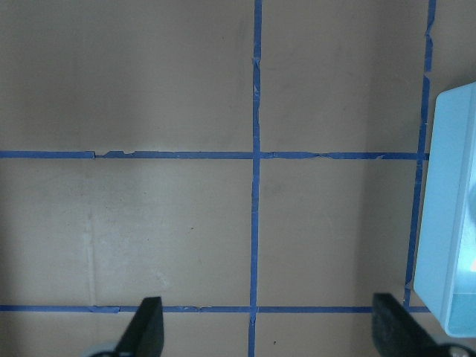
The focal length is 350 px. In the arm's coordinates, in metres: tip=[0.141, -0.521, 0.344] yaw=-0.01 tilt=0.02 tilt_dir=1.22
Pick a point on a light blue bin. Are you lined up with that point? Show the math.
Light blue bin: pixel (445, 274)
Where the gripper would land: (246, 196)
Offset right in the picture ≈ 0.249 m
Offset up in the picture ≈ -0.096 m
Picture right, in the arm's axes = (cos(yaw), sin(yaw)) = (cos(-0.01), sin(-0.01)) = (1.000, -0.010)
Picture up, in the arm's axes = (-sin(yaw), cos(yaw)) = (0.010, 1.000)
Move = offset right × picture right + offset up × picture up = 0.249 × (1.000, -0.010) + (-0.096) × (0.010, 1.000) = (0.248, -0.098) m
Goal = tip + move = (0.141, -0.521) + (0.248, -0.098) = (0.389, -0.619) m
Length of the move = √(0.248² + (-0.098)²) = 0.267 m
Lined up (within 0.02 m)? 0.267 ≥ 0.02, so no
